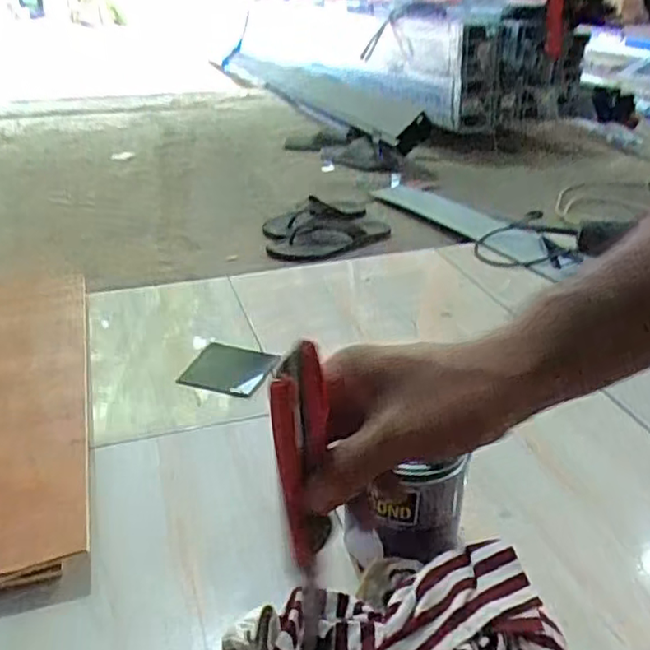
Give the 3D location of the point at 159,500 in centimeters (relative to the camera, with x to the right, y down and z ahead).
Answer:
(-17.4, 18.4, 66.8)

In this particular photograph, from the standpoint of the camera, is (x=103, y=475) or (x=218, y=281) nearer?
(x=103, y=475)

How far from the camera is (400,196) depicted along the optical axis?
157.5 centimetres

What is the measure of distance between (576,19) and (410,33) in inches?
23.92

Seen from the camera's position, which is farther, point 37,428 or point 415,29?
point 415,29

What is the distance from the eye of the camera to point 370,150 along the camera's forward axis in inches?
74.98

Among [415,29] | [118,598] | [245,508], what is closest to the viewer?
[118,598]

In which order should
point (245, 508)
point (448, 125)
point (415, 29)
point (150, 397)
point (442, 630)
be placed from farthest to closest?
point (415, 29) → point (448, 125) → point (150, 397) → point (245, 508) → point (442, 630)

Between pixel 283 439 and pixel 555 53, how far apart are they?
6.215 feet

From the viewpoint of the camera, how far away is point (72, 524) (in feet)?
1.923

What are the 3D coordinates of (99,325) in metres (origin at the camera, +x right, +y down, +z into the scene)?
(-0.414, 0.001, 1.172)

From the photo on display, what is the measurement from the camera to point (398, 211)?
1.480m

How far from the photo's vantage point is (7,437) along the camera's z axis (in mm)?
691

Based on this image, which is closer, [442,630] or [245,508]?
[442,630]

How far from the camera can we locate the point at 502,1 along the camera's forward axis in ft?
6.191

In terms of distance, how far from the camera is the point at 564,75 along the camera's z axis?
1.899 m

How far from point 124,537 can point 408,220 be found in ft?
3.306

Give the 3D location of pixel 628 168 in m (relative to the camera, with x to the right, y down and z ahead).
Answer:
(0.977, -0.505, 2.055)

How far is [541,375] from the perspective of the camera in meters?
0.325

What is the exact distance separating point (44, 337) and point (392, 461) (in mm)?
714

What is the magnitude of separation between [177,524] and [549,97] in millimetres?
1743

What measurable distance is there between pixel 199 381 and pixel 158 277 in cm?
36.4

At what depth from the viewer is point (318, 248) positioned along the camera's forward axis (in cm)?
125.2
